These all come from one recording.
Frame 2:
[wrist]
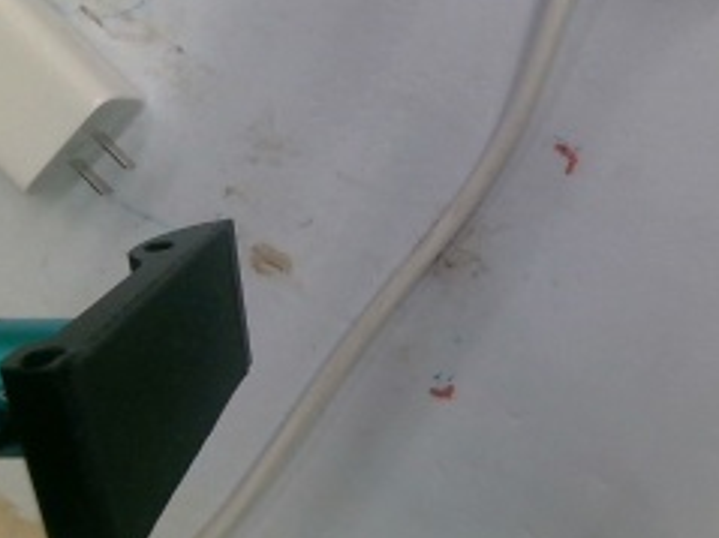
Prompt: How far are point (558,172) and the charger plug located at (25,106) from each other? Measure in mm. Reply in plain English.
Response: As the crow flies, point (558,172) to the charger plug located at (25,106) is 176 millimeters.

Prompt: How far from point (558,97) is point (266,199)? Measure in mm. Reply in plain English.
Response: From point (266,199) to point (558,97) it is 110 millimeters.

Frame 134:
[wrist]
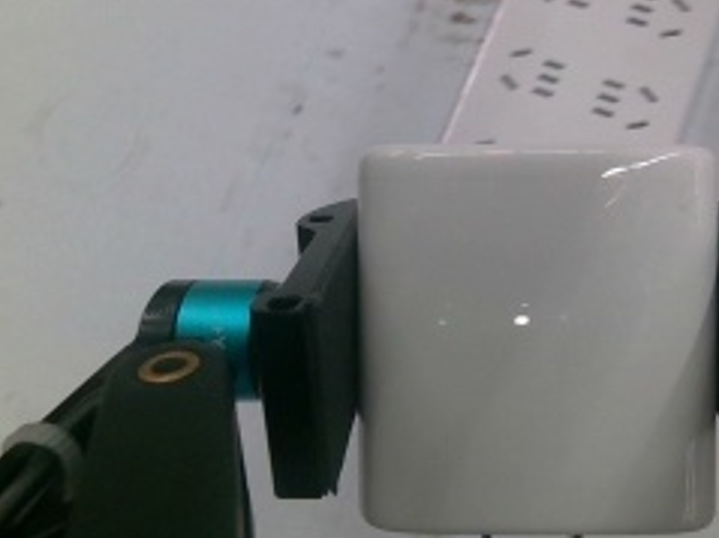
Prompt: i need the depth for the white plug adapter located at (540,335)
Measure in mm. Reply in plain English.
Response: Along the camera's viewing axis, the white plug adapter located at (540,335) is 85 millimeters out.

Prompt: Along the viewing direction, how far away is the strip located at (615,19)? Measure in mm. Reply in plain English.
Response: The strip located at (615,19) lies at roughly 247 millimeters from the camera.

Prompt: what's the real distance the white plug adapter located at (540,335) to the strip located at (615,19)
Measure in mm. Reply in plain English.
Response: The direct distance between the white plug adapter located at (540,335) and the strip located at (615,19) works out to 211 millimeters.

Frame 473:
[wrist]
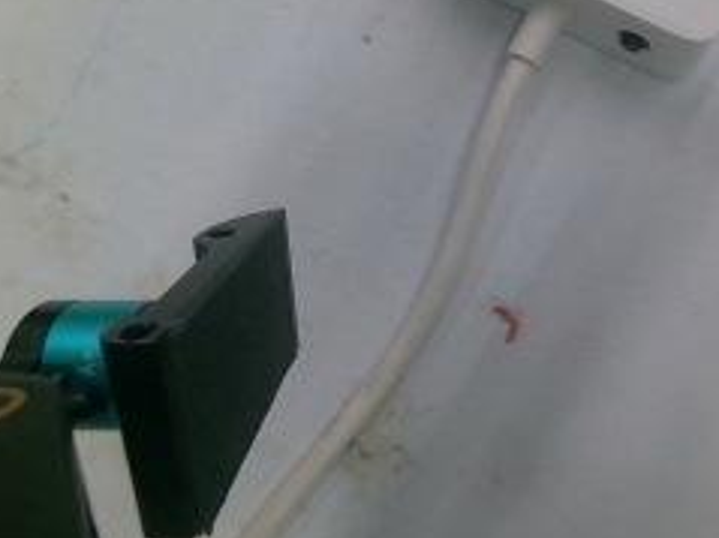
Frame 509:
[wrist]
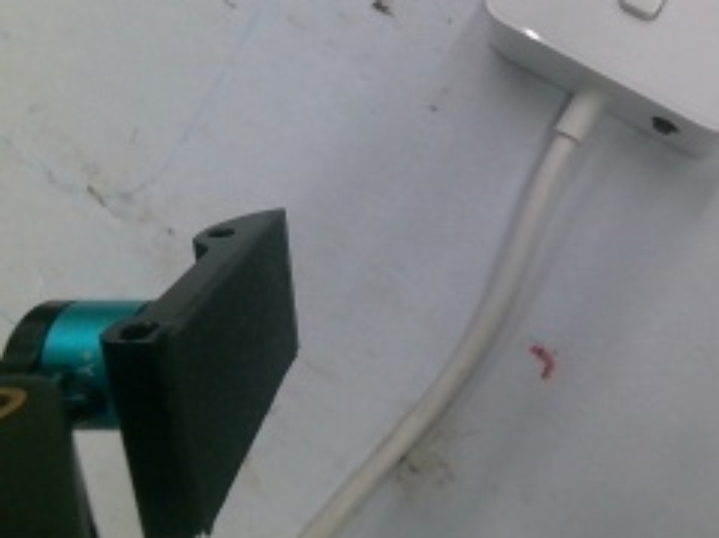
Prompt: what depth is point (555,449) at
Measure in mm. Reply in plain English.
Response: Point (555,449) is at a depth of 207 millimeters.

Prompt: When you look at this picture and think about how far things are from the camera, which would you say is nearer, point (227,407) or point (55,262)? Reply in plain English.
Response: Looking at point (227,407) and point (55,262), what sits nearer the lens is point (227,407).

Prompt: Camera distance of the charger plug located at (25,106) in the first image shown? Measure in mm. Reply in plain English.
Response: The picture puts the charger plug located at (25,106) in the first image shown at a depth of 227 millimeters.

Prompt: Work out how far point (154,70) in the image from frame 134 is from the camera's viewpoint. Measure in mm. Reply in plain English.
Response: From where the picture was taken, point (154,70) in the image from frame 134 is about 327 millimeters away.

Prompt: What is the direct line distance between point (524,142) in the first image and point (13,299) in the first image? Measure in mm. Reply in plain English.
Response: A string stretched from point (524,142) in the first image to point (13,299) in the first image would measure 203 millimeters.

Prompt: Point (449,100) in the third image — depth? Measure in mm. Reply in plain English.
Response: Point (449,100) in the third image is at a depth of 190 millimeters.

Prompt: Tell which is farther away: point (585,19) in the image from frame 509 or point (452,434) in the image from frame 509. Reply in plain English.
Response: Looking at point (585,19) in the image from frame 509 and point (452,434) in the image from frame 509, the one further back is point (452,434) in the image from frame 509.

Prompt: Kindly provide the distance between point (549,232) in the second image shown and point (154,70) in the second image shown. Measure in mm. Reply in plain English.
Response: The distance from point (549,232) in the second image shown to point (154,70) in the second image shown is 285 millimeters.

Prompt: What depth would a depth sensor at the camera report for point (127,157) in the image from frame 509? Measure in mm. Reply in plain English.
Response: From the look of it, point (127,157) in the image from frame 509 is 259 millimeters from the camera.

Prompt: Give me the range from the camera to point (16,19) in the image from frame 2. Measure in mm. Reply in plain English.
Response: The distance from the camera to point (16,19) in the image from frame 2 is 224 millimeters.

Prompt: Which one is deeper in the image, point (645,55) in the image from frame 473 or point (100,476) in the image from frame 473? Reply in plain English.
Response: Looking at point (100,476) in the image from frame 473 and point (645,55) in the image from frame 473, the one further back is point (100,476) in the image from frame 473.

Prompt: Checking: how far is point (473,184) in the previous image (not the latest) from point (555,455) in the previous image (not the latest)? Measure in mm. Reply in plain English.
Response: The vector from point (473,184) in the previous image (not the latest) to point (555,455) in the previous image (not the latest) has a length of 80 millimeters.

